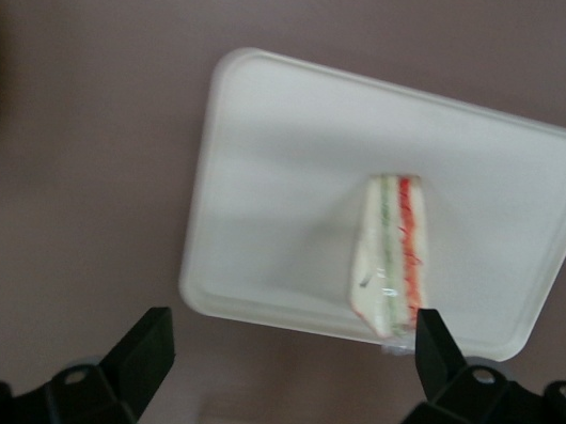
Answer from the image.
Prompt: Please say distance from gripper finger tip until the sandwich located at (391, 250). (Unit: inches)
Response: 7.9in

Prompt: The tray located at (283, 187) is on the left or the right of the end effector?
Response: left

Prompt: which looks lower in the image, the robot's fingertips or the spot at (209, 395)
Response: the spot at (209, 395)

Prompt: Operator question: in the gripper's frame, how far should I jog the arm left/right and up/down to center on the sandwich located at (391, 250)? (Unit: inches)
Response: right 2.6in; down 1.5in

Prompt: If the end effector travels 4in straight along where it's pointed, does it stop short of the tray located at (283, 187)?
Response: yep

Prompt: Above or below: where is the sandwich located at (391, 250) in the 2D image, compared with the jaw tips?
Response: above

